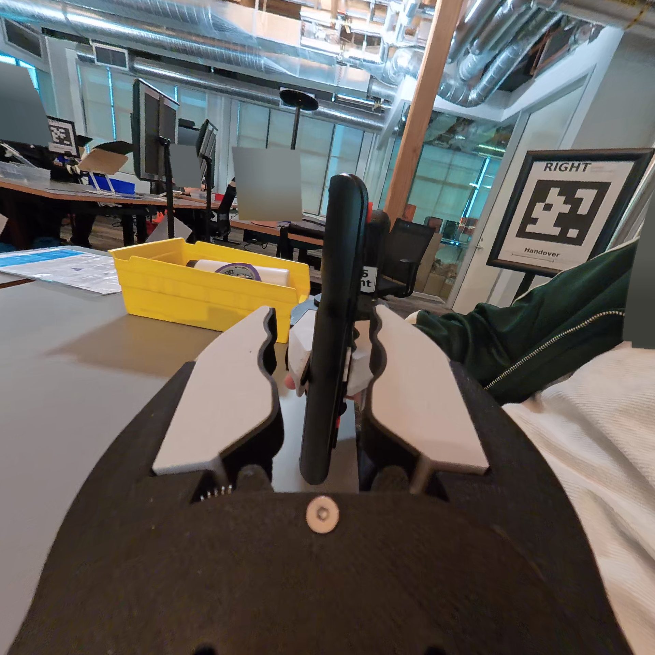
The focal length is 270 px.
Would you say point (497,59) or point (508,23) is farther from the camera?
Point (497,59).
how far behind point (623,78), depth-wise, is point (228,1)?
141 cm.
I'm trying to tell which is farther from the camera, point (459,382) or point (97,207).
Point (97,207).
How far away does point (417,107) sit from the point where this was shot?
242 cm.
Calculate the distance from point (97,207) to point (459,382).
282 cm.
